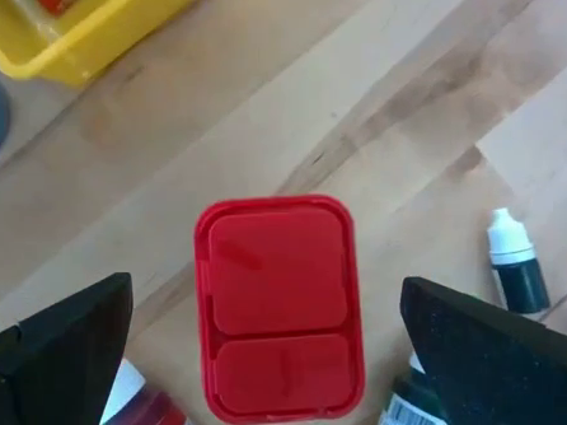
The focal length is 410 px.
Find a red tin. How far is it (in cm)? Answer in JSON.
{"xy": [279, 304], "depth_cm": 11.6}
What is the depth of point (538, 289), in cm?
18.2
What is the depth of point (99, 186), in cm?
19.7
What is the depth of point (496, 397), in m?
0.074
